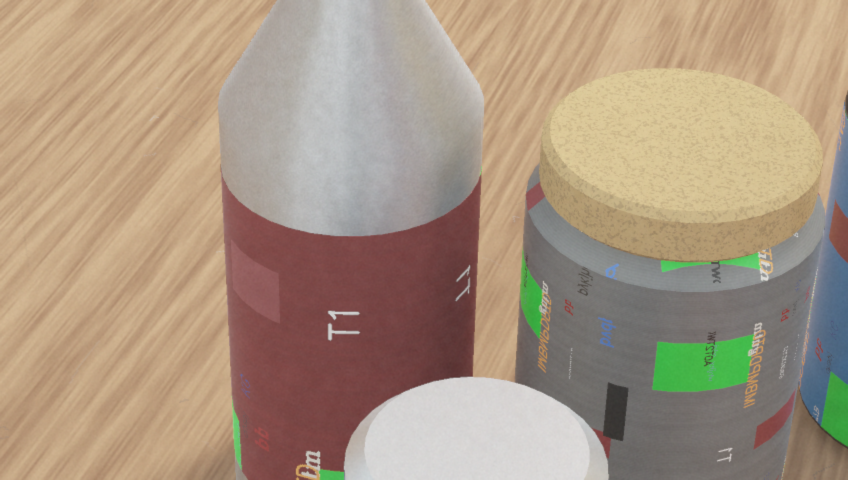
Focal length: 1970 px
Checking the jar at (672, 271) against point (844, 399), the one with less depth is the jar at (672, 271).
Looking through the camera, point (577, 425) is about 400 mm away.
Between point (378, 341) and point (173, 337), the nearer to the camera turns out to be point (378, 341).
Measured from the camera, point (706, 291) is 473 mm away.
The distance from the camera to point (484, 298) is 655 mm.
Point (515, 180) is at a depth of 713 mm.
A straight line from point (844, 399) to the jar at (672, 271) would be 135 mm long.
